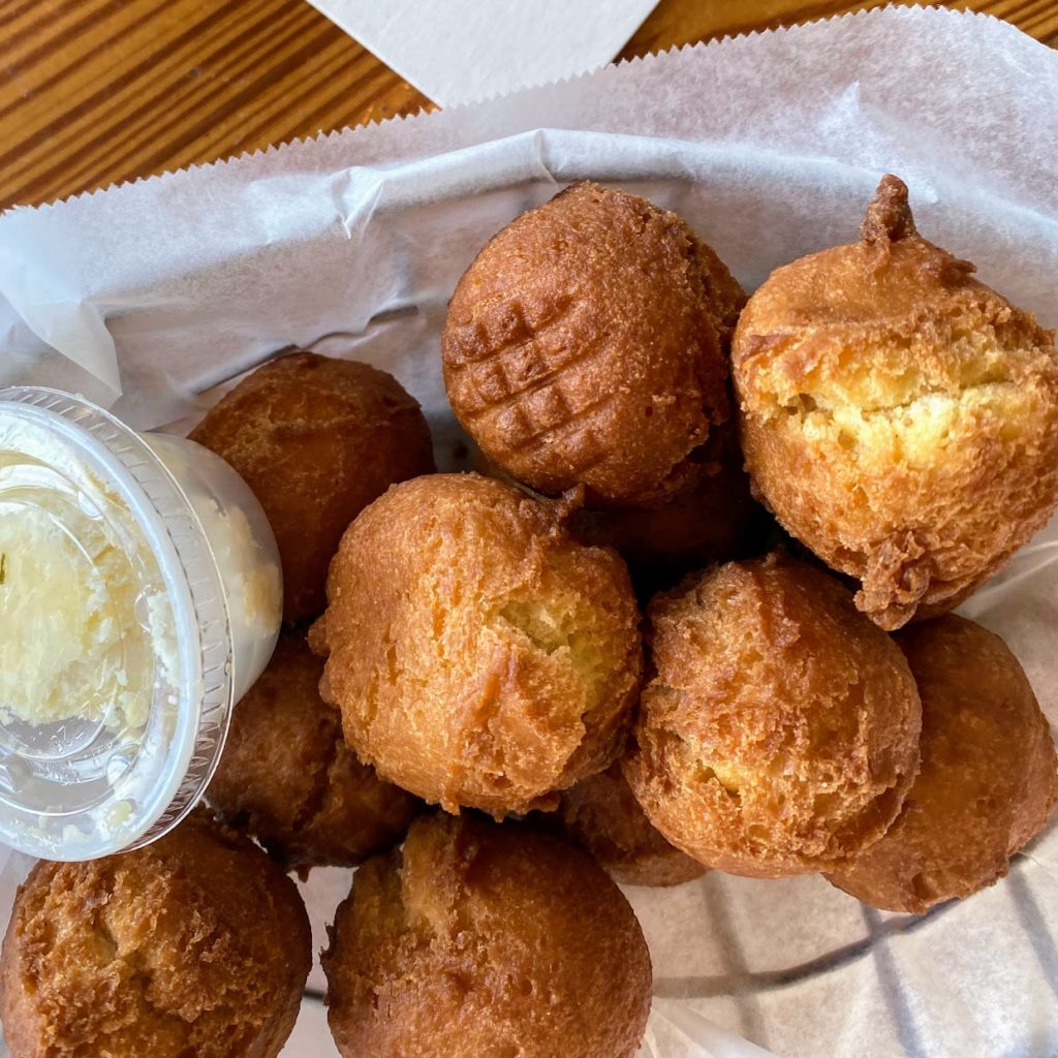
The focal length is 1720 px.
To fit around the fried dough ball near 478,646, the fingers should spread 1.8 inches.
